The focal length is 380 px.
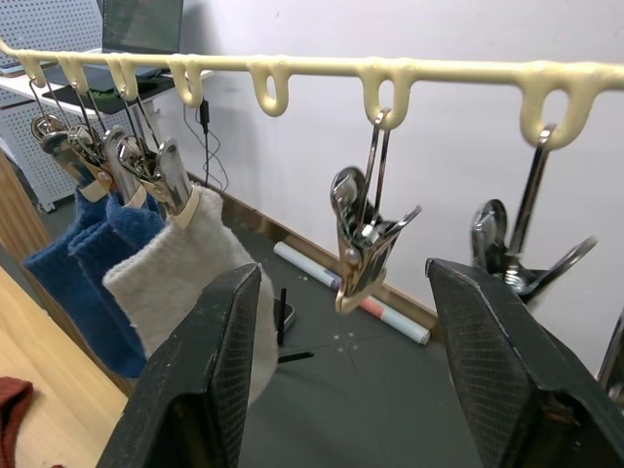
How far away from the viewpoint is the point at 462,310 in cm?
8.3

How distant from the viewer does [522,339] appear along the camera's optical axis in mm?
65

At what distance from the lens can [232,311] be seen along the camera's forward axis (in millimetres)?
75

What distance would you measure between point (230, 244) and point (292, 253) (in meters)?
1.06

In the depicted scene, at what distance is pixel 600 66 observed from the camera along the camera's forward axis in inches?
3.35

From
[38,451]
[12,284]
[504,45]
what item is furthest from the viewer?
[504,45]

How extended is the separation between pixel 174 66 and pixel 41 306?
0.33m

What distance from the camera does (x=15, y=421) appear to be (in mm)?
267

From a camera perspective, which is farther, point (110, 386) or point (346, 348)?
point (346, 348)

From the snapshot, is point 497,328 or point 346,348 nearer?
point 497,328

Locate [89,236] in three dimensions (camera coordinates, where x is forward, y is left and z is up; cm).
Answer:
(21.2, 12.5, -0.3)

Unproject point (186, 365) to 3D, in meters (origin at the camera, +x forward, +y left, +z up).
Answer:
(0.063, 0.021, -0.022)

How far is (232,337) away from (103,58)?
14.3 centimetres

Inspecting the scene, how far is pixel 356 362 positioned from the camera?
0.97 m

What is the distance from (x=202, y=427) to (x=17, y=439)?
0.30 m

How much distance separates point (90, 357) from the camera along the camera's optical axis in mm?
322

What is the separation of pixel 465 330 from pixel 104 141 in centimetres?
16.2

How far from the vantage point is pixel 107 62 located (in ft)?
0.51

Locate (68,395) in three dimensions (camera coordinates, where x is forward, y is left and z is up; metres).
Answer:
(0.288, 0.186, -0.126)

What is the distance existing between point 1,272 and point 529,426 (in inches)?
19.00

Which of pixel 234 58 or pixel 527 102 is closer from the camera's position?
pixel 527 102

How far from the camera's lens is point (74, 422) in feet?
0.89

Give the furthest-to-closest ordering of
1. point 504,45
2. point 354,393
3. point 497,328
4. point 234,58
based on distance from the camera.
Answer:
point 354,393
point 504,45
point 234,58
point 497,328
